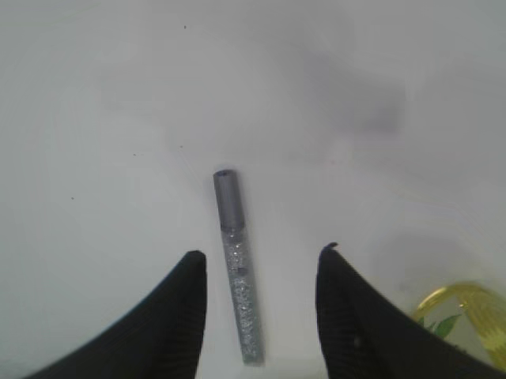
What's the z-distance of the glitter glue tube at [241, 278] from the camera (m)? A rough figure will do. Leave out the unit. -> 0.22
